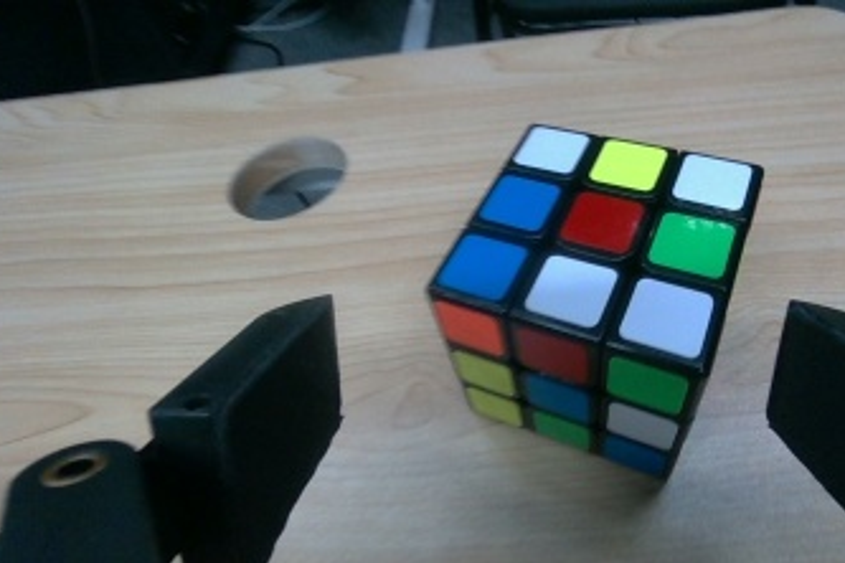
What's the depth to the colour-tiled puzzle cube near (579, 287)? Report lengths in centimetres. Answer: 10.7 centimetres
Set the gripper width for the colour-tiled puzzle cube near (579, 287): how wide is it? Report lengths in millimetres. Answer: 55 millimetres
